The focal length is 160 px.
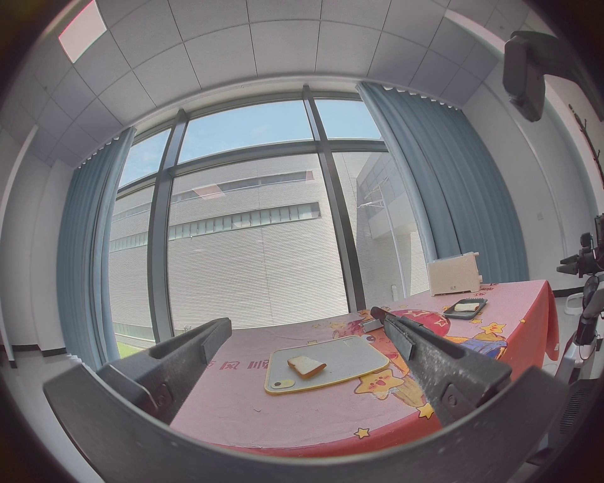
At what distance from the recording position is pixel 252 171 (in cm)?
124.7

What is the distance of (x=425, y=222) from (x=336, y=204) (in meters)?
0.657

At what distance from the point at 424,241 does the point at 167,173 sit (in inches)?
88.01

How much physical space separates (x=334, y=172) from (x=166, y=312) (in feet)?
5.612

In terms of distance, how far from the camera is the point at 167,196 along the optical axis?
48.03 inches

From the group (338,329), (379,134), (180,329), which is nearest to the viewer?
(338,329)

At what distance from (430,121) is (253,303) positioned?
2.458 metres

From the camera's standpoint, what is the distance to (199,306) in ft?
3.478

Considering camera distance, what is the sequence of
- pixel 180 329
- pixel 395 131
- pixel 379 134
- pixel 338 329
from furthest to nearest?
1. pixel 379 134
2. pixel 395 131
3. pixel 180 329
4. pixel 338 329

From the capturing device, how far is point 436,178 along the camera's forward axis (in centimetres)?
101.3

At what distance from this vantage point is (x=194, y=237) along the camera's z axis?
115.2cm

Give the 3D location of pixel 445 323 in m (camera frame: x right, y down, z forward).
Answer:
(0.410, 0.232, 0.345)

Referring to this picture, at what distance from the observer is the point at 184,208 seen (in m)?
1.200

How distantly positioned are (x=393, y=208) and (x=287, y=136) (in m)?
1.110

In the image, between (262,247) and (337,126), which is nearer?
(262,247)

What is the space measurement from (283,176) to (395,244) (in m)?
1.000

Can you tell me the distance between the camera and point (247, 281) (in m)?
1.096

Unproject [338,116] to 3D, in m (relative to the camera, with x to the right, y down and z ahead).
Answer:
(0.373, -1.257, 1.389)

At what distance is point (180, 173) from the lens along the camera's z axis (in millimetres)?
1248

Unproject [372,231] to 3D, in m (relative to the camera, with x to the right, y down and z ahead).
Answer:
(0.520, -0.077, 1.145)

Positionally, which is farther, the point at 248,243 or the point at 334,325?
the point at 248,243

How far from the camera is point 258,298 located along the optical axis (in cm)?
107.7

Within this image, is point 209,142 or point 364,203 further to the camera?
point 209,142
